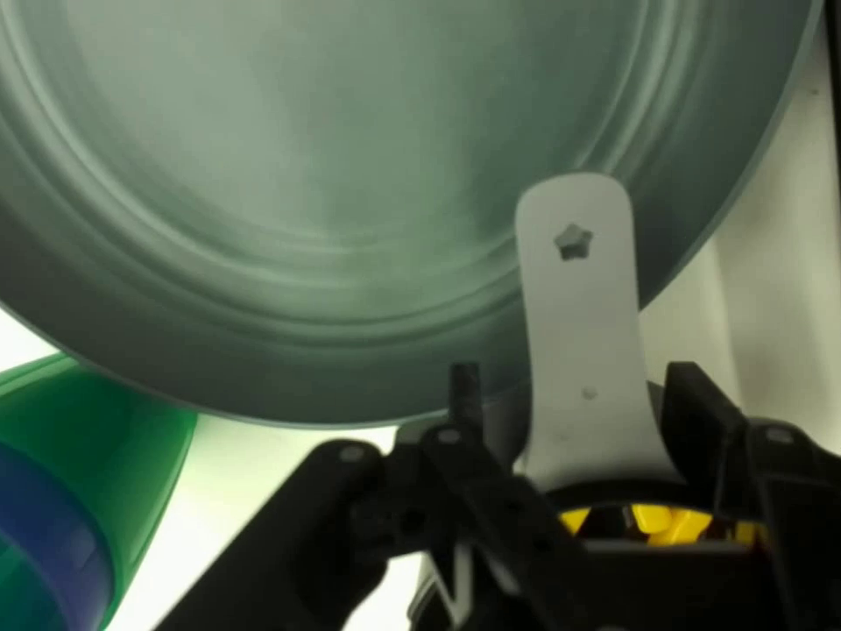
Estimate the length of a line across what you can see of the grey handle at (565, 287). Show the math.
True size ≈ 6.9 cm
Edge pixels: (547, 180), (599, 480)
Apparent size = √((599 - 547)² + (480 - 180)²) = 304 px
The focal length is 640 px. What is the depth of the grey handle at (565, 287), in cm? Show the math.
Distance = focal length × true size / apparent size = 640 × 6.9 / 304 = 14.5 cm
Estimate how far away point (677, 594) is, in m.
0.087
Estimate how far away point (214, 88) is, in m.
0.194
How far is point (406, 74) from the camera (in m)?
0.190
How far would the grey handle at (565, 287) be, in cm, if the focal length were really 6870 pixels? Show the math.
Distance = focal length × true size / apparent size = 6870 × 6.9 / 304 = 155.9 cm
